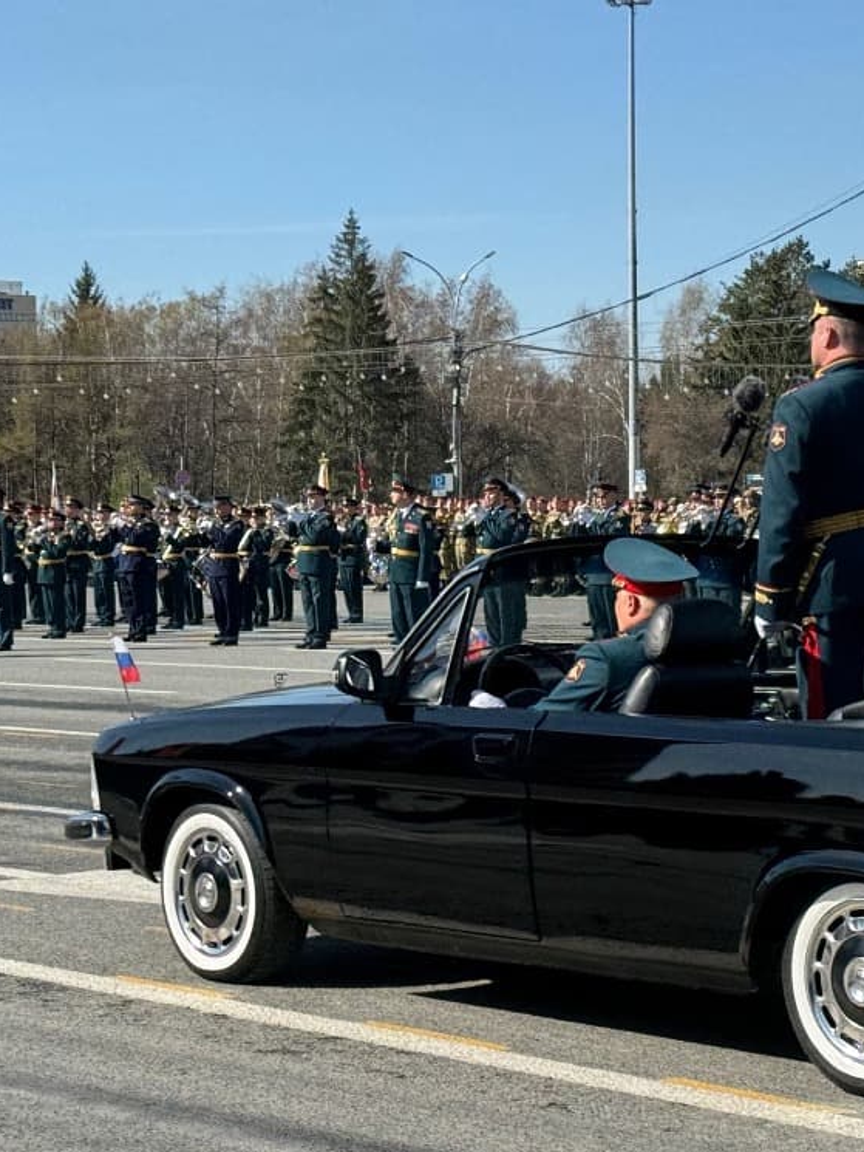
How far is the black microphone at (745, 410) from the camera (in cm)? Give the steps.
Edge pixels: (751, 374), (723, 457)
True span across the view: about 27.2 cm
Span in the image = sqrt((751 - 723)^2 + (457 - 374)^2) = 88 px
Focal length: about 2390 px
Depth = focal length * true span / span in the image = 2390 * 27.2 / 88 = 738.7 cm
